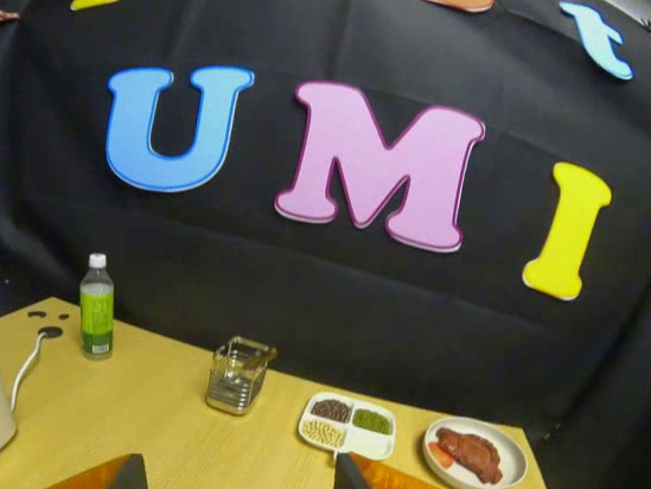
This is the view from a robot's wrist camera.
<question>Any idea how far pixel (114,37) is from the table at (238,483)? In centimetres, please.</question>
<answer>Looks like 104.5 centimetres.</answer>
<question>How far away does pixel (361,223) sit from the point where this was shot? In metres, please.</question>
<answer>Pixel (361,223) sits about 0.700 metres away.</answer>
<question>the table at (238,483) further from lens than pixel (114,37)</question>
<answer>No</answer>
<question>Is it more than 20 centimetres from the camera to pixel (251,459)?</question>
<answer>Yes</answer>
